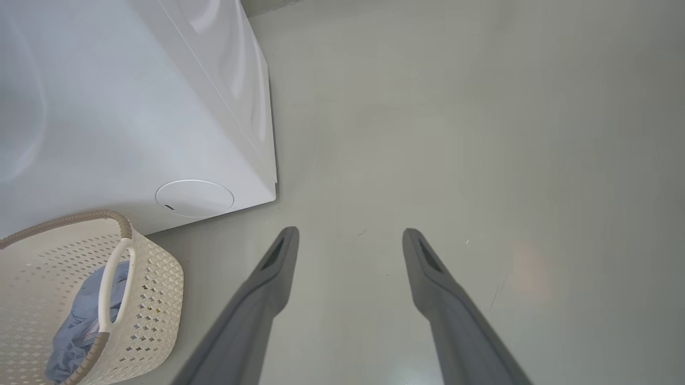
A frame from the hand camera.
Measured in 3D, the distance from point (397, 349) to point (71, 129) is forty-one centimetres.
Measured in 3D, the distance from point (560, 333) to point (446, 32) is fifty-six centimetres.
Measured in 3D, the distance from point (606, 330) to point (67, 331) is sixty-eight centimetres.
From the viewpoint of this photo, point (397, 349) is thirty centimetres away.
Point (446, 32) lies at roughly fifty-five centimetres from the camera.
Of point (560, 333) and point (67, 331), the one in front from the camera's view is point (560, 333).
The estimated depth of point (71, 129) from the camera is twenty-four centimetres.
